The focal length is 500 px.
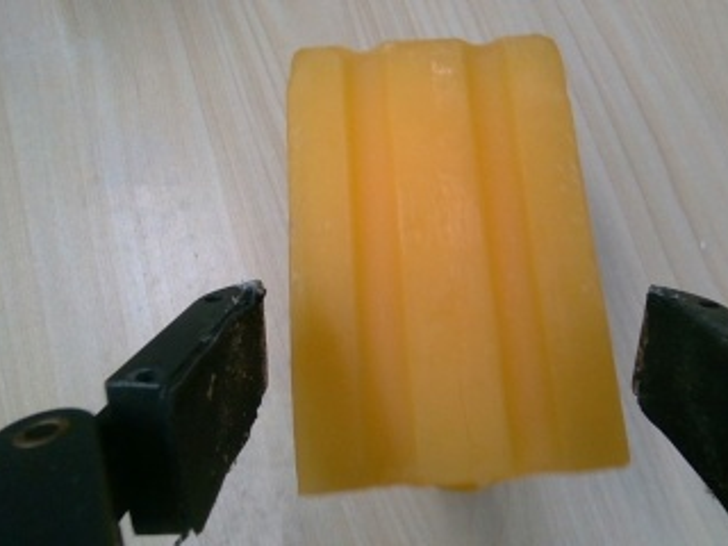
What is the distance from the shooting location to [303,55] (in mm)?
132

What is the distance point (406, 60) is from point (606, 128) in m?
0.127

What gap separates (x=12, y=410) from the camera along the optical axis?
201 mm

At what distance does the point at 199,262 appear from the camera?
8.29 inches

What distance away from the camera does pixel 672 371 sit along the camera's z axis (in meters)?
0.081

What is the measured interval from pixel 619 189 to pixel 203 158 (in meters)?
0.181

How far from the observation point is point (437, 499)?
0.593 ft

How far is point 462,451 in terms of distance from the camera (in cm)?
10.4

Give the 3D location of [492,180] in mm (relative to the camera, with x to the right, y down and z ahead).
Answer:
(31, -22, 117)

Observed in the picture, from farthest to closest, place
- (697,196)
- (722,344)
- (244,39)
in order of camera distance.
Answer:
(244,39) > (697,196) > (722,344)

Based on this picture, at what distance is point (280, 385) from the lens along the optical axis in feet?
0.642

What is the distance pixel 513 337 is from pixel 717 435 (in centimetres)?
4.4

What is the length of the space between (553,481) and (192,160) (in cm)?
19.8

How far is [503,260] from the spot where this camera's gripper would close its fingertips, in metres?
0.018

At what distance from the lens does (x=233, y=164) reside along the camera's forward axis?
220 millimetres

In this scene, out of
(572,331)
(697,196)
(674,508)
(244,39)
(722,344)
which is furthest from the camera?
(244,39)

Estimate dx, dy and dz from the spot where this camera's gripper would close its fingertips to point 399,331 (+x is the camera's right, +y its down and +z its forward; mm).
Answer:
(-9, 7, 1)

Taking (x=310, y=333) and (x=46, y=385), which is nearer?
(x=310, y=333)

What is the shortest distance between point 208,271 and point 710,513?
0.214 meters

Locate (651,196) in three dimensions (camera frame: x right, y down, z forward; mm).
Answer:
(122, -33, 201)

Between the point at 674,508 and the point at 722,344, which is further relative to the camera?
the point at 674,508

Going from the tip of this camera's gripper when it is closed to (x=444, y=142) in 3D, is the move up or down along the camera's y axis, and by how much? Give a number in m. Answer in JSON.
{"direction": "up", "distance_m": 0.039}

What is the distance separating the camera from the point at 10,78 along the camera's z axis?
23.9cm

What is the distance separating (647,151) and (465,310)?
15.2 cm

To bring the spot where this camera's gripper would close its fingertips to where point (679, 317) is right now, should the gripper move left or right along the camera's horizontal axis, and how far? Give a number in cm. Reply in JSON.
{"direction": "right", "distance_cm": 3.6}

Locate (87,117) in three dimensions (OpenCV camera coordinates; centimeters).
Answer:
(-12.4, -7.0, 23.1)

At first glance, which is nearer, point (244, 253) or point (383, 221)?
point (383, 221)
